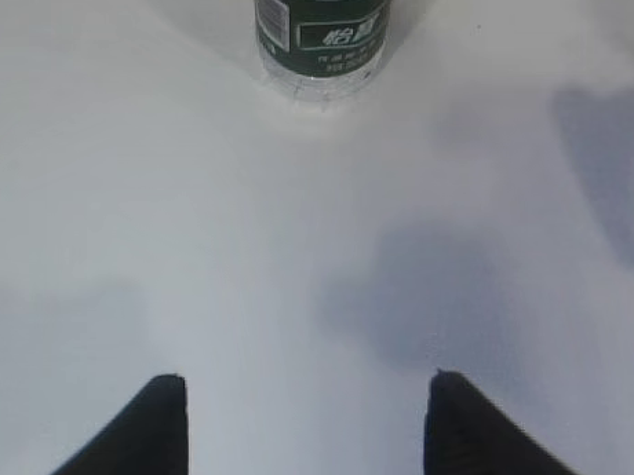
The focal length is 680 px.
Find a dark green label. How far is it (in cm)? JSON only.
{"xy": [319, 39], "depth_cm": 27.3}
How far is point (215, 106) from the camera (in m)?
0.329
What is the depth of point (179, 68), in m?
0.335
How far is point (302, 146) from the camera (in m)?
0.322
